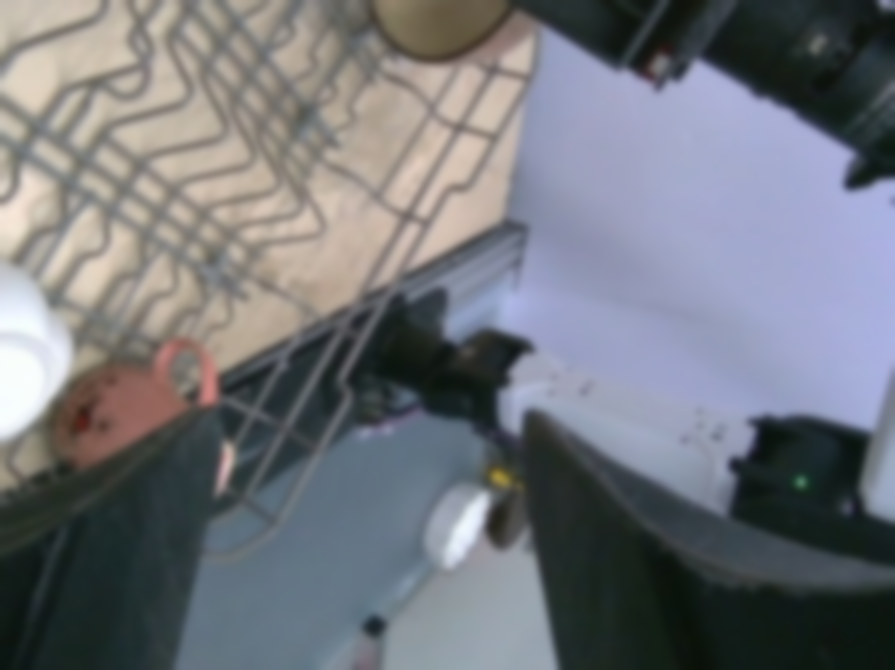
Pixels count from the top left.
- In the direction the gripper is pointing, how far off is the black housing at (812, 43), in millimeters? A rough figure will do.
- about 201 mm
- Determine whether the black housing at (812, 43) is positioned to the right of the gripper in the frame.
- yes
